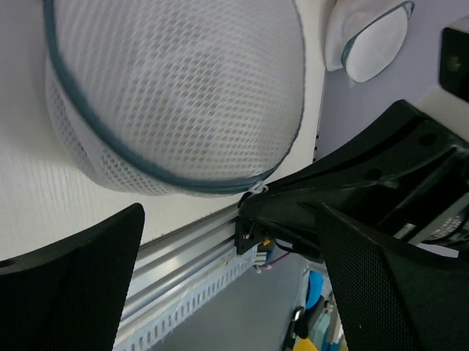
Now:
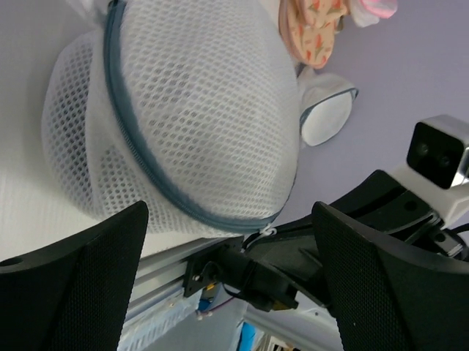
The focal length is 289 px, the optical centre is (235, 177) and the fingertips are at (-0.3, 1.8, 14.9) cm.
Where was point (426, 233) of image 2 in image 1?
[452, 170]
